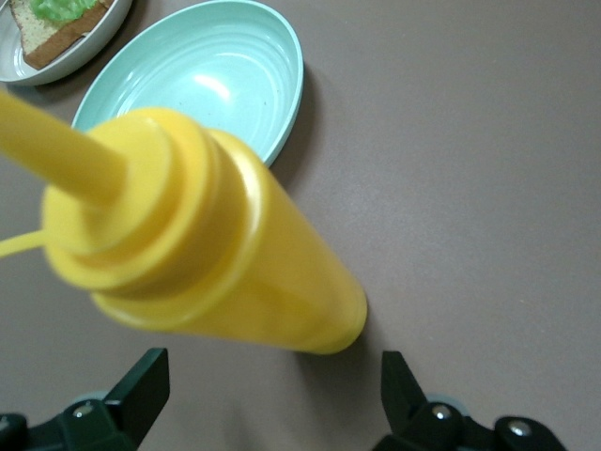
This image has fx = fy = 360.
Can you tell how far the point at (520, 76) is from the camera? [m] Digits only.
0.210
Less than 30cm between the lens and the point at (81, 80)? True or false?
false
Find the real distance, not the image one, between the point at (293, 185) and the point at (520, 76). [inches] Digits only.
5.8
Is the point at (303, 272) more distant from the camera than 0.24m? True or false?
false
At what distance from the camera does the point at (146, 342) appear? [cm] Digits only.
23.0
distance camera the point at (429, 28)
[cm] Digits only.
24.3
